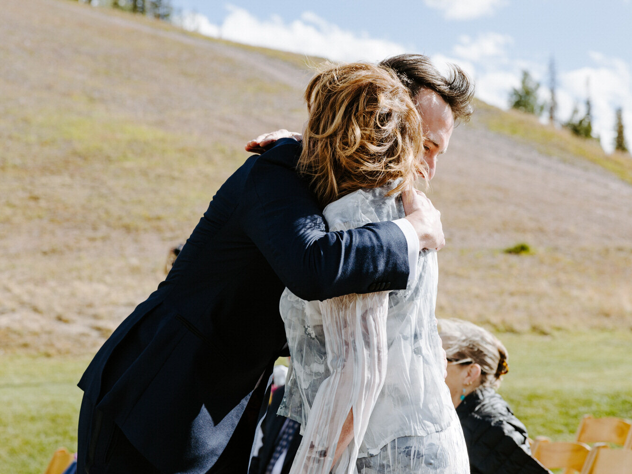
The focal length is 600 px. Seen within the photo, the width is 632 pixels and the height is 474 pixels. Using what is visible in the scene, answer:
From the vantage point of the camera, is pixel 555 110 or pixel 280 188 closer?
pixel 280 188

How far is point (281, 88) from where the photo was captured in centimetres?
3729

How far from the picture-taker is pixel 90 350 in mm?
11008

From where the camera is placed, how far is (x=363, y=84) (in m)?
1.55

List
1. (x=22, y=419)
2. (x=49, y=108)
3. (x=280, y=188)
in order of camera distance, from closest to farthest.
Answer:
(x=280, y=188) < (x=22, y=419) < (x=49, y=108)

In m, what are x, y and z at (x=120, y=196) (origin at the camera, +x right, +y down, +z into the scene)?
(-6.97, -1.43, 21.44)

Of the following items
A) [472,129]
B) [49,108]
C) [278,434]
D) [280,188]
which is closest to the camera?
[280,188]

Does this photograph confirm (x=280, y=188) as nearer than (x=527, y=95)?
Yes

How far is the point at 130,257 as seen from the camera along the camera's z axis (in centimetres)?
1682

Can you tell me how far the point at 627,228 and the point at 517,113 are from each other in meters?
19.9

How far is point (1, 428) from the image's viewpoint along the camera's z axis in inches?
238

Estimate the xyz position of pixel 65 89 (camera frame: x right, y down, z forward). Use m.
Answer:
(-12.82, -7.57, 30.76)

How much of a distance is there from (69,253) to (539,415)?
47.5ft

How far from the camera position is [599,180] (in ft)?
100

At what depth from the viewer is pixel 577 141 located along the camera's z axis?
36.9 meters

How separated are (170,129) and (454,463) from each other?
92.3 feet

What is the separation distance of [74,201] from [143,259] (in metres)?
5.79

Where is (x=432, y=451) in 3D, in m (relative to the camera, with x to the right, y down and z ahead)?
(0.31, 0.57, 1.59)

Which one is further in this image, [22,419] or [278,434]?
[22,419]

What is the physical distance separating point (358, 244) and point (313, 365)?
16.2 inches

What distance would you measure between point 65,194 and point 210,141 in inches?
294

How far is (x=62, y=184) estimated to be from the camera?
72.2ft

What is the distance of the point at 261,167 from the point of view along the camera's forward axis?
63.4 inches
